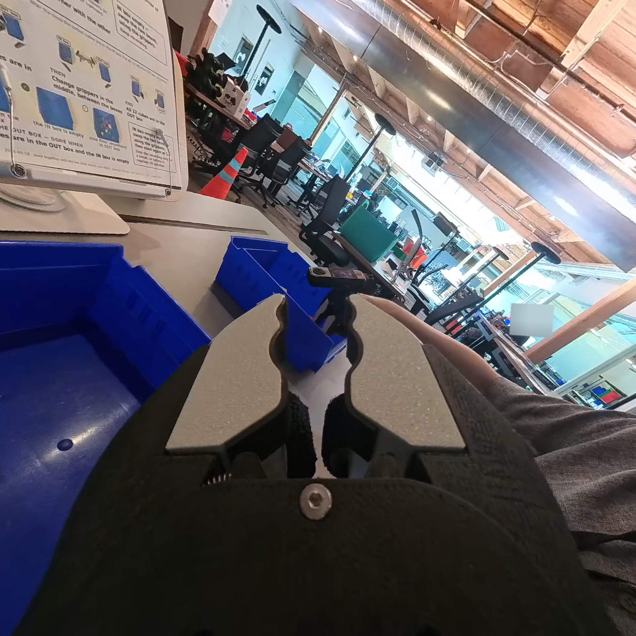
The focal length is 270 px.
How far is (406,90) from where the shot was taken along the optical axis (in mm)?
3916

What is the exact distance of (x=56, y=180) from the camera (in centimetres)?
29.3

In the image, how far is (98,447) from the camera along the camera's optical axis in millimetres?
243

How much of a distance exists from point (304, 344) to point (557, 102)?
464.4 cm

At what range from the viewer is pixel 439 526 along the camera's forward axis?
0.151ft

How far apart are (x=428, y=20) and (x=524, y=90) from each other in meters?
1.467

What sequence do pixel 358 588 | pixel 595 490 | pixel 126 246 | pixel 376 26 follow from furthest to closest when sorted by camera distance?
pixel 376 26
pixel 126 246
pixel 595 490
pixel 358 588

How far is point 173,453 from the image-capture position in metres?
0.061

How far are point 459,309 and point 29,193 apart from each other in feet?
7.608

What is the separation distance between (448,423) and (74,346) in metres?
0.370

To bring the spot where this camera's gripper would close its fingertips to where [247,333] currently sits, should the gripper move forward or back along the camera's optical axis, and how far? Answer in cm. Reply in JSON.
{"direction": "back", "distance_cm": 4.5}

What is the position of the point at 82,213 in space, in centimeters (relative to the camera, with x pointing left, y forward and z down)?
(38.9, 44.1, -17.3)

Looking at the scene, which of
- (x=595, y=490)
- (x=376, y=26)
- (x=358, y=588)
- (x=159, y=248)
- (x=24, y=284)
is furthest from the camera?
(x=376, y=26)

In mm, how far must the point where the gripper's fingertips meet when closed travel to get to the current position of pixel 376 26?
5405

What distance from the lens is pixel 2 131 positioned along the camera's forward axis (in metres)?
0.261

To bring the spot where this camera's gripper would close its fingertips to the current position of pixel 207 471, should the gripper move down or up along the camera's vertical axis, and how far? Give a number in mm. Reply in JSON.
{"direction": "down", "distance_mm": 43}

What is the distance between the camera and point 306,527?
4.6 cm

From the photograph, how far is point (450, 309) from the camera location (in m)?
2.176

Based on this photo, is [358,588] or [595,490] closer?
[358,588]

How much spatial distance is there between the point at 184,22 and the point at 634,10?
5972mm

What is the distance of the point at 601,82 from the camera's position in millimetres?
2792

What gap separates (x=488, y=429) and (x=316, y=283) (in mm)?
444

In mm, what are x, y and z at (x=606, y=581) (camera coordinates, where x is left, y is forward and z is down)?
(-242, 224, 221)

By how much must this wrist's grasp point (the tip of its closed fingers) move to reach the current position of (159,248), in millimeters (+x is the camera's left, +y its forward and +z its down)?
(302, 366, -123)

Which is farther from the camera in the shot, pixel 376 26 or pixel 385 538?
pixel 376 26

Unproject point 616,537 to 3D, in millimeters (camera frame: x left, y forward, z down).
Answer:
(-266, 238, 195)

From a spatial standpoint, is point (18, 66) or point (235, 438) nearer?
point (235, 438)
